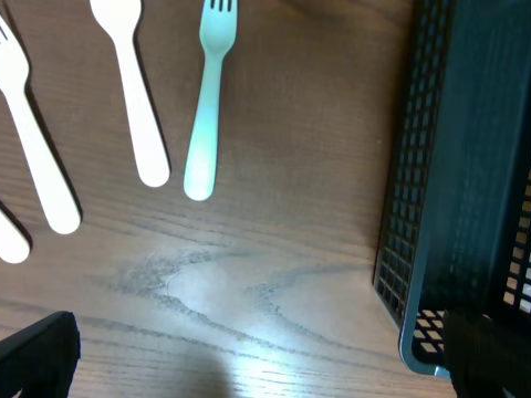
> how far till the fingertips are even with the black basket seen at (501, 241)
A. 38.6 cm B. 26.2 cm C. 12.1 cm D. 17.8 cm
D
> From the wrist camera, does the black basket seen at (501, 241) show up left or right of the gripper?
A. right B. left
A
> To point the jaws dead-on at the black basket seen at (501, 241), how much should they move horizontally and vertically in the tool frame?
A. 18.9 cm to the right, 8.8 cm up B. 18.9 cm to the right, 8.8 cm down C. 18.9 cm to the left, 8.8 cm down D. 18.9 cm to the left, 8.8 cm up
B
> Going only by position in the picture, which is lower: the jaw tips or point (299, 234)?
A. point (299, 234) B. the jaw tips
B
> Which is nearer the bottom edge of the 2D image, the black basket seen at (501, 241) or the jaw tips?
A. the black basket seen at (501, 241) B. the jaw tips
B
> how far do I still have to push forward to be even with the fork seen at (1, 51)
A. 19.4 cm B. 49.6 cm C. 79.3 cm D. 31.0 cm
A
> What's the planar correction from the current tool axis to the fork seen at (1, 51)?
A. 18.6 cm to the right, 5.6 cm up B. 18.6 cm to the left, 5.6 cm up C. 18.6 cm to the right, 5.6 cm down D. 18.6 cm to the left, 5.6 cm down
B
